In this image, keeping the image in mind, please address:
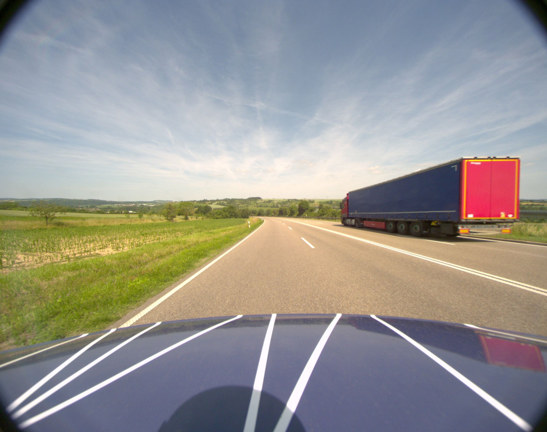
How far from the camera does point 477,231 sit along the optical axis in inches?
331

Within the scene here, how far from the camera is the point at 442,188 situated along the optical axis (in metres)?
9.83

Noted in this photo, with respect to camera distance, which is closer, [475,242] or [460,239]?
[460,239]

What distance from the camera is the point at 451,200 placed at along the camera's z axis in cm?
932

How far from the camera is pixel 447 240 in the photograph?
378 inches

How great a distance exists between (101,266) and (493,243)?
56.7 ft

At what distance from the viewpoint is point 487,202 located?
25.4ft

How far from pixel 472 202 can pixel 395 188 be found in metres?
5.57

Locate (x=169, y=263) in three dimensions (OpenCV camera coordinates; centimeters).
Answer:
(-381, 165, 699)

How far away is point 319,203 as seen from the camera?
60350 millimetres

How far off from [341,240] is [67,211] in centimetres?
4628

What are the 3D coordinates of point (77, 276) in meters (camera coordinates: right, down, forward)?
(-5.74, 1.69, 5.59)

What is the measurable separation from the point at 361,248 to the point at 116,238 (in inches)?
726

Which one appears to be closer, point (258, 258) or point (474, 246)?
point (258, 258)

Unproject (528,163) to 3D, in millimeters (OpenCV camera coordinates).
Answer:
(8945, -1921, 6776)

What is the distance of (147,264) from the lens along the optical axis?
23.1 ft

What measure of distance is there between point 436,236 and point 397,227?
115 inches

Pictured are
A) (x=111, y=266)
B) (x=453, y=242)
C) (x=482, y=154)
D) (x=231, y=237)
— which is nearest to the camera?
(x=111, y=266)

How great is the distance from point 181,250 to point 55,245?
36.9 ft

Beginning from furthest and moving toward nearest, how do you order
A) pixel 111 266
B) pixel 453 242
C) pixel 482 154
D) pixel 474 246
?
pixel 453 242 → pixel 474 246 → pixel 482 154 → pixel 111 266

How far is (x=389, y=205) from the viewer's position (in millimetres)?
14452

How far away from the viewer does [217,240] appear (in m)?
12.8

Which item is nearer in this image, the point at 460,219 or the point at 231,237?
the point at 460,219
